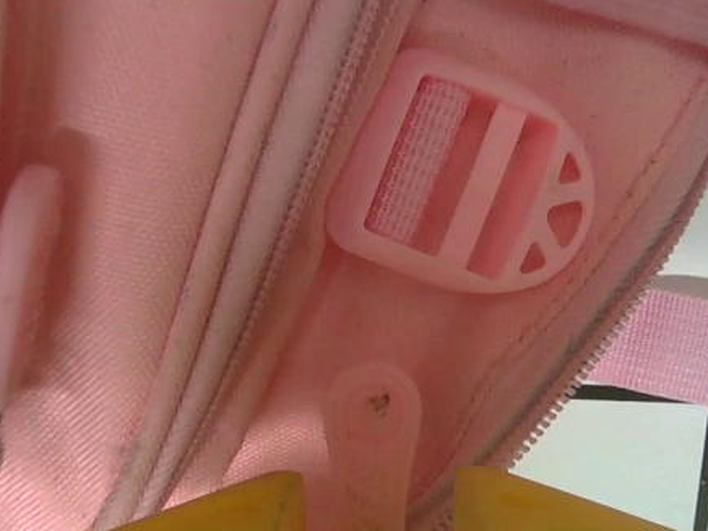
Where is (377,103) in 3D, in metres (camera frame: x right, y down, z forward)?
(0.004, -0.025, 0.099)

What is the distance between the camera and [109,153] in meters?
0.080

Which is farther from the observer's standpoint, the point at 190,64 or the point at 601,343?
the point at 601,343

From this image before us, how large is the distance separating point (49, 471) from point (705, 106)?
0.112m

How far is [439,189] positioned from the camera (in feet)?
0.329

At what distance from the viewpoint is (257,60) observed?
3.24 inches

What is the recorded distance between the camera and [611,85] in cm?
9.9

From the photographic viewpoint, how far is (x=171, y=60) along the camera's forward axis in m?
0.079

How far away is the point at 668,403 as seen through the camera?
163 mm

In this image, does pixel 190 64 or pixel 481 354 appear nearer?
pixel 190 64

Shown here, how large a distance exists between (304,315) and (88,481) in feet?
0.131

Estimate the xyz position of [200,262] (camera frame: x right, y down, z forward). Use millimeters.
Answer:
(-21, 0, 87)

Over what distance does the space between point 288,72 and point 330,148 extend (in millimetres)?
14

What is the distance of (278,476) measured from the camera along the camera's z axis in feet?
0.281

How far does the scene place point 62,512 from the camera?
94 millimetres

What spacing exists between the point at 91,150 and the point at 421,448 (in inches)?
2.58

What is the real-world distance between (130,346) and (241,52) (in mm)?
42

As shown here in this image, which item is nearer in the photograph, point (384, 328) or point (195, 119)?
point (195, 119)

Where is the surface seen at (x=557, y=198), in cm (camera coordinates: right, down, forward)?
(3.2, -1.0, 9.9)

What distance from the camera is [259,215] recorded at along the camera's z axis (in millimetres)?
88

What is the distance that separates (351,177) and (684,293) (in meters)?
0.105
